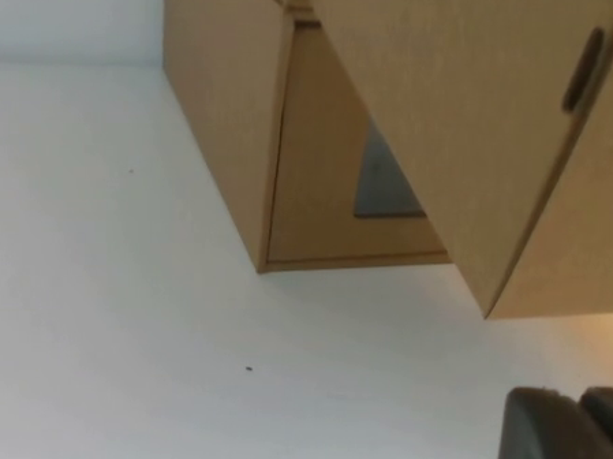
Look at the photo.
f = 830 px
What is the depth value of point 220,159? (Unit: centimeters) Approx. 44.7 cm
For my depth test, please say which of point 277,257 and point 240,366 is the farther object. Point 277,257
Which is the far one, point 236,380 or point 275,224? Point 275,224
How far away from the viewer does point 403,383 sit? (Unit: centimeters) Approx. 33.2 cm
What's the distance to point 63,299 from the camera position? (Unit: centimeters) Approx. 34.8 cm
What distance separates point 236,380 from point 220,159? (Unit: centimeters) Approx. 16.1 cm
